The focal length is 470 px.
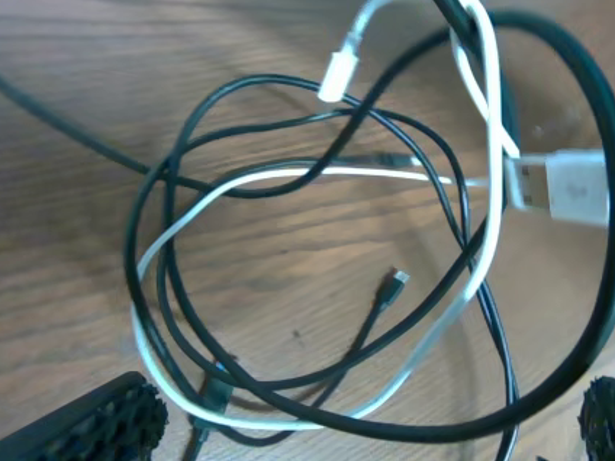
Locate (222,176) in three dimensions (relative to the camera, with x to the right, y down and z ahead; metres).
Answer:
(-0.053, -0.035, 0.314)

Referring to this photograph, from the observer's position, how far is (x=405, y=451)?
0.288 m

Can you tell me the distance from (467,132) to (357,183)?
0.415 ft

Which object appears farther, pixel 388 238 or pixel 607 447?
pixel 388 238

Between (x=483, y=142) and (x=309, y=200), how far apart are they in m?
0.178

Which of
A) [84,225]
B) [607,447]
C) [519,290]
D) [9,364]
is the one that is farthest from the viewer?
[519,290]

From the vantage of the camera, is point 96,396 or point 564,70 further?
point 564,70

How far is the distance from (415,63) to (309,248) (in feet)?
0.669

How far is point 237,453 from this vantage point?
26.1 centimetres

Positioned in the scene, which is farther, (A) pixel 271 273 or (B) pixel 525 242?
(B) pixel 525 242

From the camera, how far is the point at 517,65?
1.475 ft

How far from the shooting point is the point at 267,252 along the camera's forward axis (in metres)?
0.305

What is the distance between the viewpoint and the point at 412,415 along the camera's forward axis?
0.297 meters

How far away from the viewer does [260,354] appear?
0.282m

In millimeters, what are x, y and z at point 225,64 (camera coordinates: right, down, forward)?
(-56, -116, 342)

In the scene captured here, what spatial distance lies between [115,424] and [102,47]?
0.948 feet

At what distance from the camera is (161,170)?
301 mm

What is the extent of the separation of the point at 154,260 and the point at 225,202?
0.184 ft

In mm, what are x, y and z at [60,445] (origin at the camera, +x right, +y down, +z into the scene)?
(-37, 32, 76)

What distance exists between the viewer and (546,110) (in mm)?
443

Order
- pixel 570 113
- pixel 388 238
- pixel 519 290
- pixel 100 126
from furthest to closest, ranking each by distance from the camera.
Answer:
pixel 570 113, pixel 519 290, pixel 388 238, pixel 100 126

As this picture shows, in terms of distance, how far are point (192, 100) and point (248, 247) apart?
0.348ft

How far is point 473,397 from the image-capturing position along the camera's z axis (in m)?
0.314
